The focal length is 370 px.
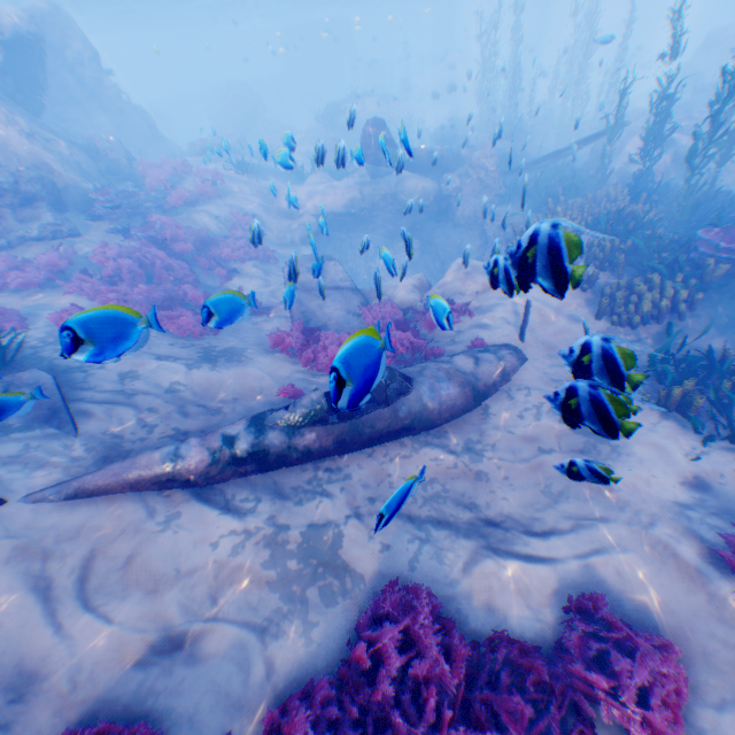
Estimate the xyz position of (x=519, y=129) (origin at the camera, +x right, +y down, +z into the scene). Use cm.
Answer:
(1007, -1578, 2433)

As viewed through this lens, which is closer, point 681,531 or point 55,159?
point 681,531

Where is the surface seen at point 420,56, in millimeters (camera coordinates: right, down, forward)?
(7225, -42028, 49719)

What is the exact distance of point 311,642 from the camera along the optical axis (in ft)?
12.9

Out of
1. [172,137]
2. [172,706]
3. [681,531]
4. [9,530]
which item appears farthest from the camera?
[172,137]

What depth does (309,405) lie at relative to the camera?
5641 millimetres

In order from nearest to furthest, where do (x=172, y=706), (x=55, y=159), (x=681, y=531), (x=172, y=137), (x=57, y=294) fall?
(x=172, y=706), (x=681, y=531), (x=57, y=294), (x=55, y=159), (x=172, y=137)

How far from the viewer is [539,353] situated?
26.3 ft

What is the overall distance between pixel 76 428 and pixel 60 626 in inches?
110

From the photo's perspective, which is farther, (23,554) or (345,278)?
(345,278)

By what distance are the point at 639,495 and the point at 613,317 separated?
4.48 m

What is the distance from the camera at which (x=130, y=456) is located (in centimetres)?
531

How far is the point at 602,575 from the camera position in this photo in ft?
15.2

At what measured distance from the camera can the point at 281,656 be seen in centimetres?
380

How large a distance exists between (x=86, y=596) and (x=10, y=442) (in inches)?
104

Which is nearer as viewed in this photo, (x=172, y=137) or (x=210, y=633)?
(x=210, y=633)

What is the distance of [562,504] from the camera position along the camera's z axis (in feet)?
17.8

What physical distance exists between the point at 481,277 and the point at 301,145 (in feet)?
83.4

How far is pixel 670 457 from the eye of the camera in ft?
19.2

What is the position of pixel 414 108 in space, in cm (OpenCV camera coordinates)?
(487, -2713, 3850)

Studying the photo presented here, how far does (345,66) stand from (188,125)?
22.3 metres

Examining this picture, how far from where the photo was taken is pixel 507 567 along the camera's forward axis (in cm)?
480

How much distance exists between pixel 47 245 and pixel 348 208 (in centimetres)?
1215
